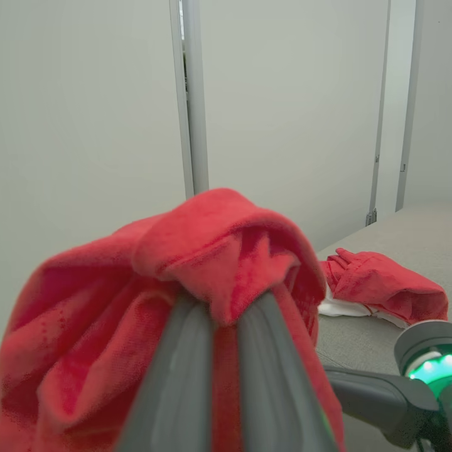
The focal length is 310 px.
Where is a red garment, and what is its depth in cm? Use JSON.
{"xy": [370, 281], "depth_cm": 46.7}
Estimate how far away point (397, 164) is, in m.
1.306
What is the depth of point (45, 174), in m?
0.540
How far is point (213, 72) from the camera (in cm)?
73.4
